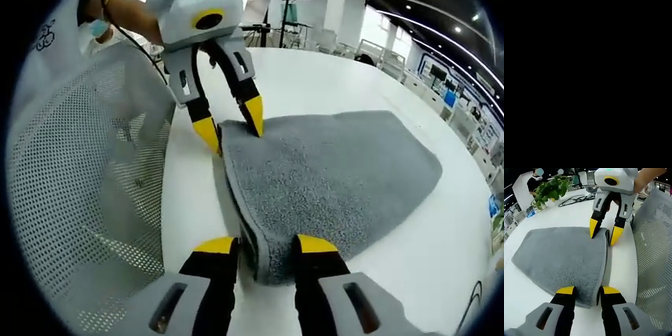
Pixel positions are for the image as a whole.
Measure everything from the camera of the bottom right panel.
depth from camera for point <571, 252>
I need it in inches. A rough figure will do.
roughly 6 in
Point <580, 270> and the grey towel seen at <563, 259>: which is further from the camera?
the grey towel seen at <563, 259>
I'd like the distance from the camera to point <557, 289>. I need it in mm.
roughly 113 mm
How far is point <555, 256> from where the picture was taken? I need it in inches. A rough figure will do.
roughly 6 in
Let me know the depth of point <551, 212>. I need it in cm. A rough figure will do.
roughly 42 cm
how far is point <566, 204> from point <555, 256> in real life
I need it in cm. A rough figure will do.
roughly 46 cm
